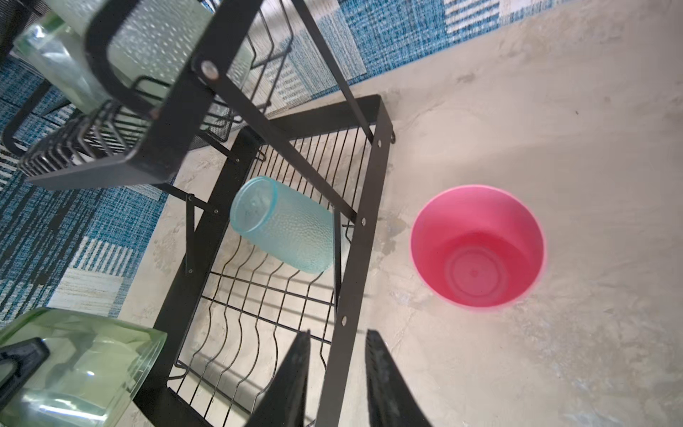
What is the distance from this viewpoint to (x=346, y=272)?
233 mm

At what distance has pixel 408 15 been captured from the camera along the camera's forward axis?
368 millimetres

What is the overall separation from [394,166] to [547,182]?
0.164 meters

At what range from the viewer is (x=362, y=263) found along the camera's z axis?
26.3 cm

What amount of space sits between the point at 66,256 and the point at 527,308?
2.789 feet

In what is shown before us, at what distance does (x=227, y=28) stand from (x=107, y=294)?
29.77 inches

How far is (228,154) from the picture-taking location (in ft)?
1.376

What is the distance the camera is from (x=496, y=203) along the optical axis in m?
0.173

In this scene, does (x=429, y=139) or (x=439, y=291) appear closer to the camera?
(x=439, y=291)

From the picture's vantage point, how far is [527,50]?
30.2 cm

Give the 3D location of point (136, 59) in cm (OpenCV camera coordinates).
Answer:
(-12.4, -8.7, 14.7)

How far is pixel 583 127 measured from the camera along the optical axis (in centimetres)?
24.1

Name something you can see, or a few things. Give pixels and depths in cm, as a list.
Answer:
- pink cup [476, 246]: 24.2 cm
- green cup [74, 362]: 17.0 cm

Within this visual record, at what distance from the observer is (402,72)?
0.395m

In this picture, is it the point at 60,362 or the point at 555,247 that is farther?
the point at 555,247

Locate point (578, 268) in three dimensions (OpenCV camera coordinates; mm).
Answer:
(204, 46, 204)

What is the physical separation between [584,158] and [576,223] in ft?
0.211

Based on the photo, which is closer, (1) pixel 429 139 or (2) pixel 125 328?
(2) pixel 125 328
